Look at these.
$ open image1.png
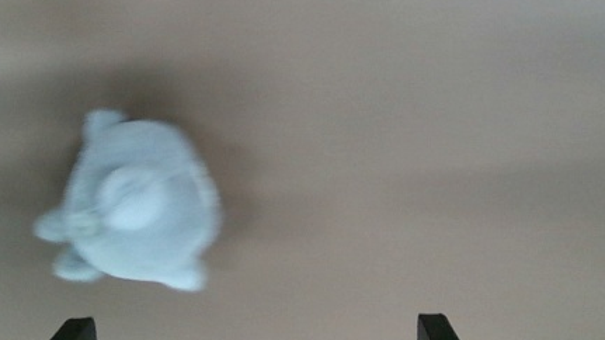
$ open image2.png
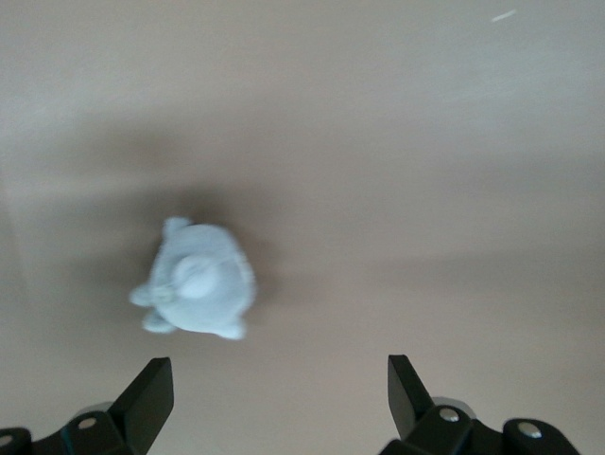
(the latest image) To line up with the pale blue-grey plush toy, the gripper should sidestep left.
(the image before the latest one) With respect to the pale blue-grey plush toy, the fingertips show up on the right side of the frame.
